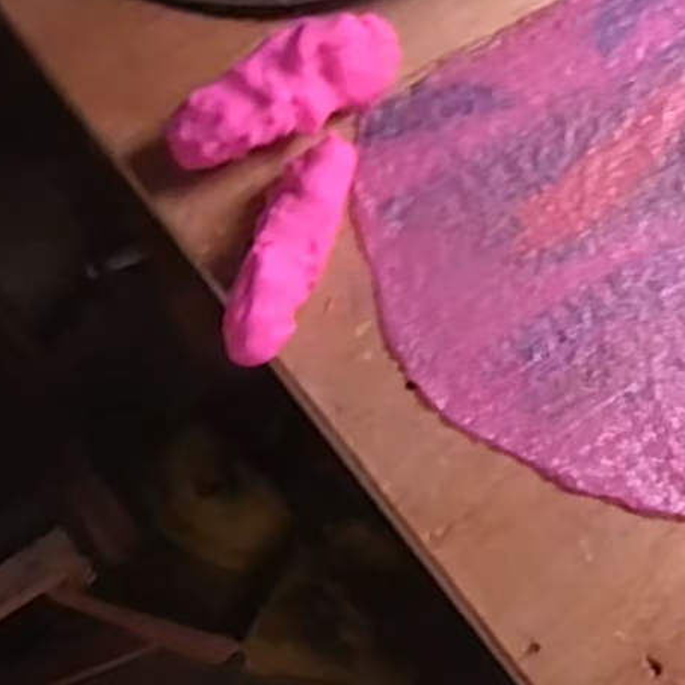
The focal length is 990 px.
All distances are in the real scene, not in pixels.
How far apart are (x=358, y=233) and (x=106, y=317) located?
1.015m

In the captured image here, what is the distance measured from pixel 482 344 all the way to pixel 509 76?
0.173 meters

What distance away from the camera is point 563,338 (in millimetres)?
529

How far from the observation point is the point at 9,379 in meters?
1.048

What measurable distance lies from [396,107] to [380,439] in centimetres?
20.5

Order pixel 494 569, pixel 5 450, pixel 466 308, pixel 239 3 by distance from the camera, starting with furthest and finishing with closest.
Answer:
pixel 5 450 > pixel 239 3 > pixel 466 308 > pixel 494 569

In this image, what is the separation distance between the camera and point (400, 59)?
59.5 cm

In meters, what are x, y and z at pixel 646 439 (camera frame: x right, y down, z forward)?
(0.158, 0.050, 0.502)

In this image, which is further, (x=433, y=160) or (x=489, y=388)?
(x=433, y=160)

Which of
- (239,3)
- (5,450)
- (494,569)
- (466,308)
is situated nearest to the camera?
(494,569)

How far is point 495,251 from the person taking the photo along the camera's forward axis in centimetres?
55.3

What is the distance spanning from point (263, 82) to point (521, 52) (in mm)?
160

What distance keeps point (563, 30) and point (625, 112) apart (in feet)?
0.215

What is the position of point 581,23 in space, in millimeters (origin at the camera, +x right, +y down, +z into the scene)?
(145, -193, 603)

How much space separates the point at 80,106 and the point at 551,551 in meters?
0.370

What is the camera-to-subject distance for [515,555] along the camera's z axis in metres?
0.487

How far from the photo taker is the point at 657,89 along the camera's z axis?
58.7 centimetres

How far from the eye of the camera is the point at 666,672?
462 millimetres

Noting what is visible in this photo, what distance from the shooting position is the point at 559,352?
527 millimetres

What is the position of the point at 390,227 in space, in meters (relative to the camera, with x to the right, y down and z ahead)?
(0.027, -0.064, 0.562)

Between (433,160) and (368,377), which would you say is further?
(433,160)

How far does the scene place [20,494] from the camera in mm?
1010

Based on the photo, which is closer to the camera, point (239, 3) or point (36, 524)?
point (239, 3)
